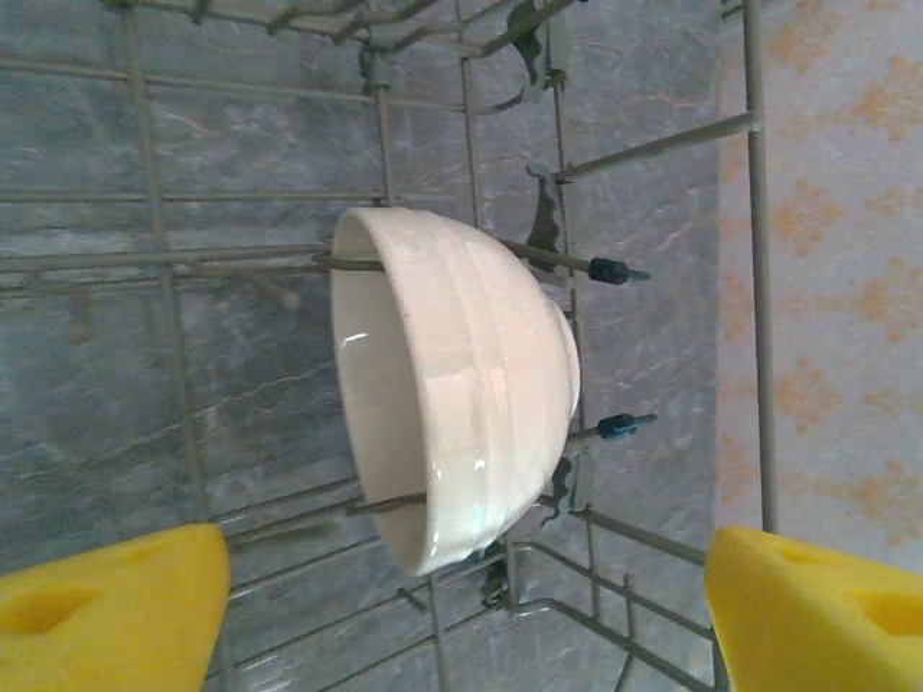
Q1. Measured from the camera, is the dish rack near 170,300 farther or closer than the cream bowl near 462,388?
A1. farther

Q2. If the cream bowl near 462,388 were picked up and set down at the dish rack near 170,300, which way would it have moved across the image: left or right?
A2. left

